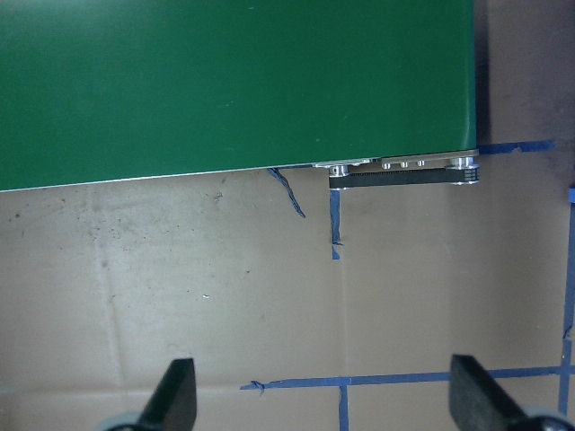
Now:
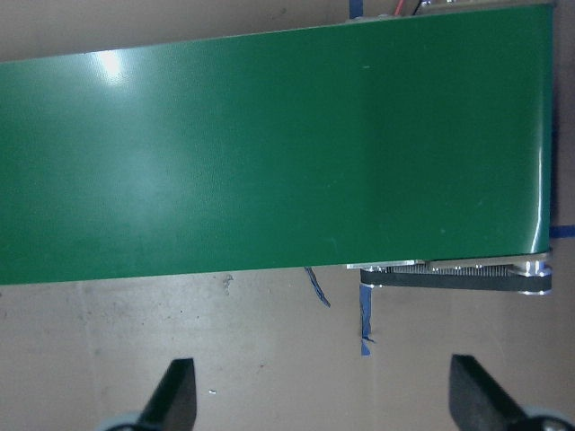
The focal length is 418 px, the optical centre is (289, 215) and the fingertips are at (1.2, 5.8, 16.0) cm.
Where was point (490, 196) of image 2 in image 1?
[428, 95]
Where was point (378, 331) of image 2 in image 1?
[346, 238]
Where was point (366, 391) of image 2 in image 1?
[336, 291]
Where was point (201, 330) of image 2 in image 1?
[196, 242]
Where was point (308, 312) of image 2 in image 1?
[287, 223]
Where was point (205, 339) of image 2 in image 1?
[199, 250]
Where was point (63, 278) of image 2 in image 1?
[73, 181]
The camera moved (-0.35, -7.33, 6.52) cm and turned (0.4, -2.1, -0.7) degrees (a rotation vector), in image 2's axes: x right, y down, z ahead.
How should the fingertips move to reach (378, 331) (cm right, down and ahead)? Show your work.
Same point in image 1: (346, 238)
Lens distortion: small
With the camera's turn undone = (346, 238) rotated by (-0.4, 2.1, 0.7) degrees = (361, 242)
Disparity in y = 242 - 331 = -89 px
Pixels from centre = 242 - 215 = 27 px
Depth = (focal length * move down - pixels from centre * move ahead) / disparity = (418 * (-7.33) - 27 * 6.52) / (-89) = (-3063.94 - 176.04) / (-89) = -3239.98 / (-89) = 36.4 cm
Right of the camera = (x - centre x) * depth / focal length = (378 - 289) * 36.4 / 418 = 7.8 cm
Down from the camera = (y - centre y) * depth / focal length = (331 - 215) * 36.4 / 418 = 10.1 cm
Offset = (right, down, depth) - fingertips = (7.8, 10.1, 36.4) - (1.2, 5.8, 16.0) = (6.6, 4.3, 20.4) cm
If I closed now, would that point be between the fingertips? no
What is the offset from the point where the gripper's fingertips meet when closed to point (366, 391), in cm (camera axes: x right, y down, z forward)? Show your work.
Same point in image 1: (336, 291)
Lens distortion: small
With the camera's turn undone = (336, 291) rotated by (-0.4, 2.1, 0.7) degrees = (351, 295)
Disparity in y = 295 - 391 = -96 px
Pixels from centre = 295 - 215 = 80 px
Depth = (focal length * move down - pixels from centre * move ahead) / disparity = (418 * (-7.33) - 80 * 6.52) / (-96) = (-3063.94 - 521.6) / (-96) = -3585.54 / (-96) = 37.3 cm
Right of the camera = (x - centre x) * depth / focal length = (366 - 289) * 37.3 / 418 = 6.9 cm
Down from the camera = (y - centre y) * depth / focal length = (391 - 215) * 37.3 / 418 = 15.7 cm
Offset = (right, down, depth) - fingertips = (6.9, 15.7, 37.3) - (1.2, 5.8, 16.0) = (5.7, 9.9, 21.3) cm
If I closed now, would that point be between the fingertips? no
